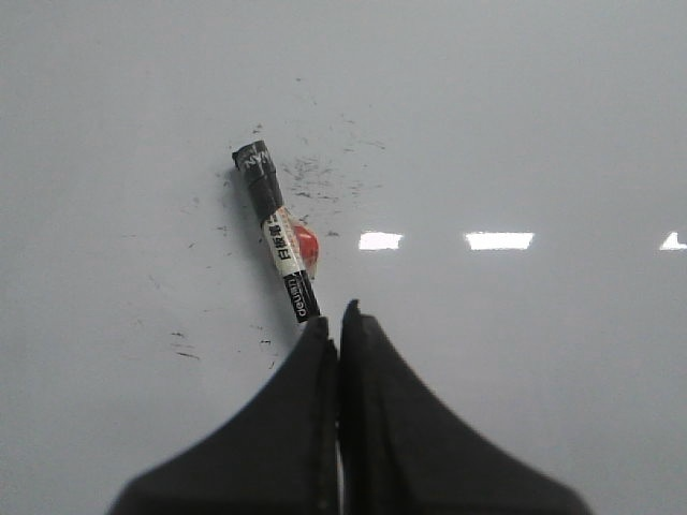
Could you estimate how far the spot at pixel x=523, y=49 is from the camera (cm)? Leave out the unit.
34.9

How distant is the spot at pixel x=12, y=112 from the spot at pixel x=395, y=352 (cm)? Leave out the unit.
33.4

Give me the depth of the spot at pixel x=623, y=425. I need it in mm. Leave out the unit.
325

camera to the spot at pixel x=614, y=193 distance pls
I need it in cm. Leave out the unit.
34.1

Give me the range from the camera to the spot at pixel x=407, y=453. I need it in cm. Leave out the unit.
6.5

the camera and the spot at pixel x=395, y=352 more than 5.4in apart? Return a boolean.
false

